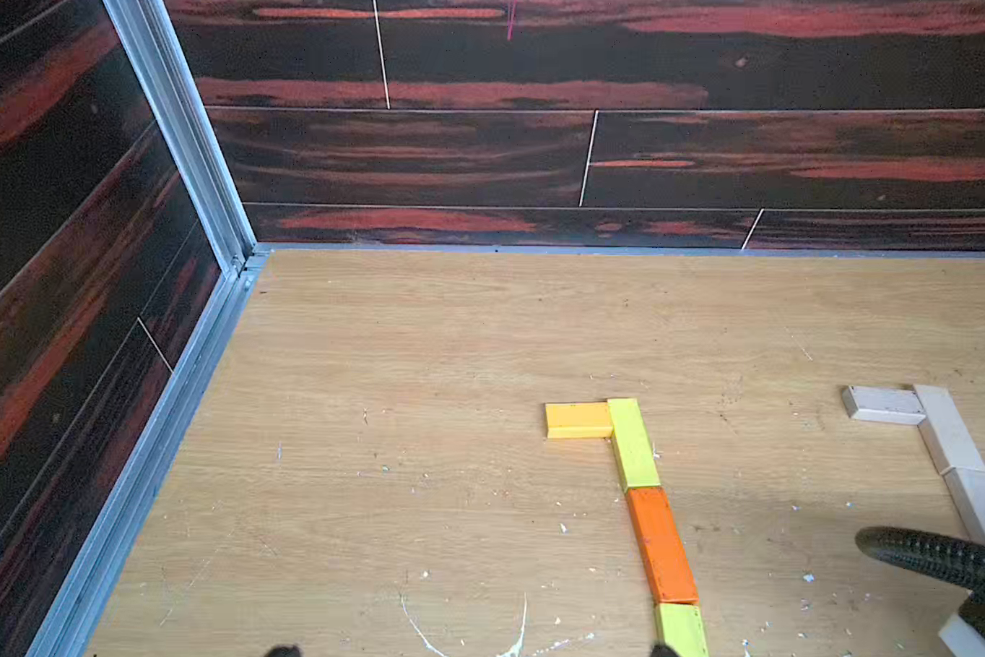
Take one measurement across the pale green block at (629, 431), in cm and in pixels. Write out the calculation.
Physical size ~ 8.2 cm
Endpoints: (623, 398), (641, 486)
Size in the image = sqrt((641 - 623)**2 + (486 - 398)**2) = 90 px
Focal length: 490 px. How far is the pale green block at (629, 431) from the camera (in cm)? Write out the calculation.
Depth = focal length * physical size / size in the image = 490 * 8.2 / 90 = 44.6 cm
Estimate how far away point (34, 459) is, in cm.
38.8
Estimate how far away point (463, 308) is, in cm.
55.9
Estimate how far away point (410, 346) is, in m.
0.526
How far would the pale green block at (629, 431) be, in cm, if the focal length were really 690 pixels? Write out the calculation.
Depth = focal length * physical size / size in the image = 690 * 8.2 / 90 = 62.9 cm
